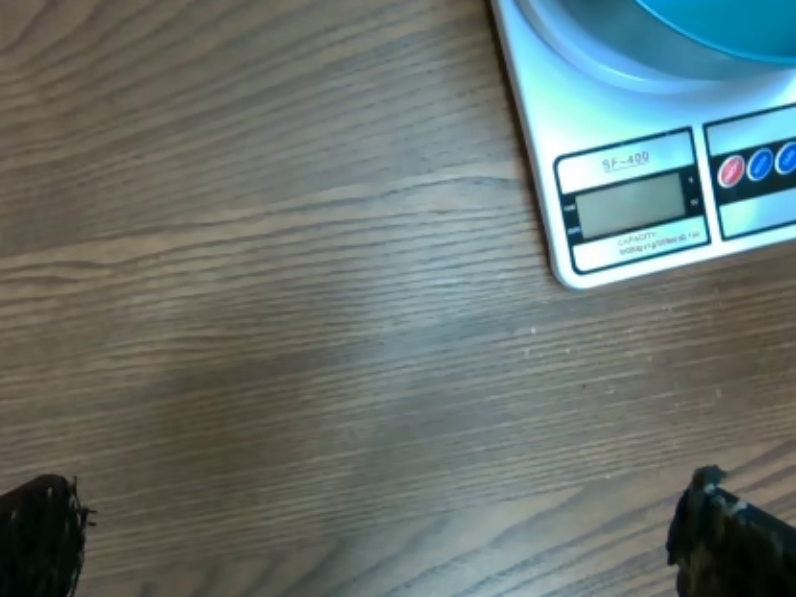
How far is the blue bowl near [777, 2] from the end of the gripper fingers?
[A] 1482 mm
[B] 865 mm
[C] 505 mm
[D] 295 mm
[D]
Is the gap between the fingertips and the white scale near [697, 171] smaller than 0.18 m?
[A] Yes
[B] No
[B]
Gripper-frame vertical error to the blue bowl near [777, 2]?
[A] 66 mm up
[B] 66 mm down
[A]
